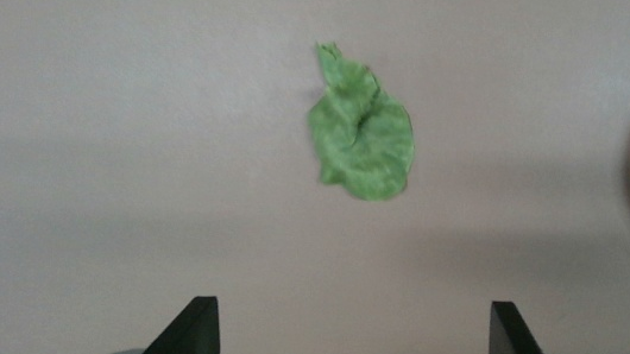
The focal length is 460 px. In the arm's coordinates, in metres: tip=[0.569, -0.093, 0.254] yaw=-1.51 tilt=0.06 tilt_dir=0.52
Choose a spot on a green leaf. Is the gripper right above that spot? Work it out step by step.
Green leaf: pixel (360, 126)
Where the gripper would land: (381, 208)
Offset right in the picture ~ -0.017 m
Offset up in the picture ~ 0.075 m
Picture right, in the arm's axes = (cos(yaw), sin(yaw)) = (cos(-1.51), sin(-1.51)) = (0.061, -0.998)
Picture up, in the arm's axes = (-sin(yaw), cos(yaw)) = (0.998, 0.061)
Move = offset right * picture right + offset up * picture up = -0.017 * (0.061, -0.998) + 0.075 * (0.998, 0.061) = (0.074, 0.022) m
New position = tip + move = (0.569, -0.093) + (0.074, 0.022) = (0.643, -0.071) m
Distance to move = sqrt(0.074**2 + 0.022**2) = 0.077 m
Lined up (within 0.02 m)? 0.077 >= 0.02, so no
